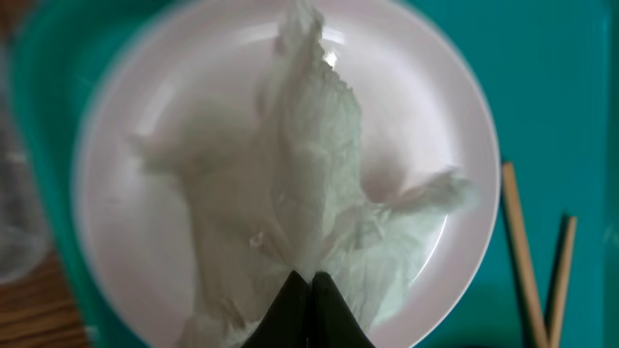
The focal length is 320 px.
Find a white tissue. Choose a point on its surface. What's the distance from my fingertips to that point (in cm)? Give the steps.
Where the fingertips would meet: at (307, 286), depth ≈ 9.5 cm
White tissue: at (284, 214), depth ≈ 15.5 cm
Forward = object depth - fingertip depth = 15.5 - 9.5 = 6.0 cm
Right of the fingertips ≈ -1.2 cm
Down from the fingertips ≈ -1.5 cm
Total distance = √(forward² + right² + down²) = √(6.0² + (-1.2)² + (-1.5)²) = 6.3 cm
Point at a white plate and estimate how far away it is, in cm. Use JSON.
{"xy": [198, 61], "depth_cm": 14.3}
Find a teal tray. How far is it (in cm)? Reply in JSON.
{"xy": [538, 46], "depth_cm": 17.4}
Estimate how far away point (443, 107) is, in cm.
15.7
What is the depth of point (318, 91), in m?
0.148
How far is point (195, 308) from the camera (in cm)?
15.7
